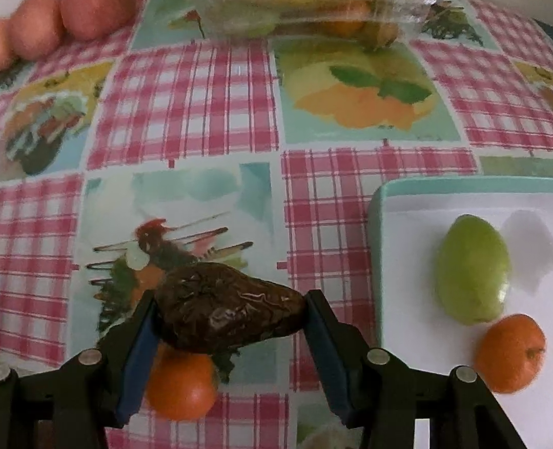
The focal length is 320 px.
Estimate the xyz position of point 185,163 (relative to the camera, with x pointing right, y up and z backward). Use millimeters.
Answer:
(-51, 34, -169)

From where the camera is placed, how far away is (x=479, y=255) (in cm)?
11.3

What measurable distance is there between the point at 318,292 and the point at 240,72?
0.156 meters

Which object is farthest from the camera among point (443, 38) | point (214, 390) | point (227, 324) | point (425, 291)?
point (443, 38)

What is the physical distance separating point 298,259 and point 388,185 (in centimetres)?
5.6

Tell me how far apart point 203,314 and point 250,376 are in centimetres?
5.6

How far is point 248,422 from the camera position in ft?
0.410

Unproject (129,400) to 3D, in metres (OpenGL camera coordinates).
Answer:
(-0.036, -0.046, -0.065)

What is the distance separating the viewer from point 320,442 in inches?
4.76

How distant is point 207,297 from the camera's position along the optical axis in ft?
0.333

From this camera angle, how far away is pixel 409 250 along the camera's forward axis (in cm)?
14.8

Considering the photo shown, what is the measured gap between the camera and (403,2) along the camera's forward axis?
0.155 m

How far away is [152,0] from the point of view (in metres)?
0.253

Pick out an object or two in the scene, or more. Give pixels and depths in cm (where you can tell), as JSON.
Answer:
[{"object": "clear plastic box", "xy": [314, 11]}, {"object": "white tray", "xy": [381, 223], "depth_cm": 12.3}, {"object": "orange", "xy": [181, 387], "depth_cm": 10.6}]

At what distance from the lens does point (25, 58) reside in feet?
0.719

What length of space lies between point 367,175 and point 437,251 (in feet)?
0.181

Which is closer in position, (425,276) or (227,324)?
(227,324)

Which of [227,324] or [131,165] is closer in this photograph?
[227,324]
